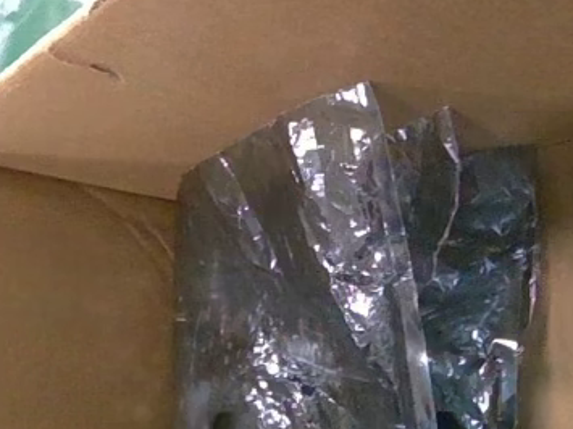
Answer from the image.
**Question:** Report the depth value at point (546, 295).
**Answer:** Point (546, 295) sits about 21.9 cm away.

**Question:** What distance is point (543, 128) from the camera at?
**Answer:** The camera is 21.3 cm from point (543, 128).

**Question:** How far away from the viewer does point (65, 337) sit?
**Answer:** Maybe 27.2 cm.

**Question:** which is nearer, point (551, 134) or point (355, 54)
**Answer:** The nearer one is point (355, 54).

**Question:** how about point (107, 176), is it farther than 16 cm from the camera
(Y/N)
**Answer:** Y

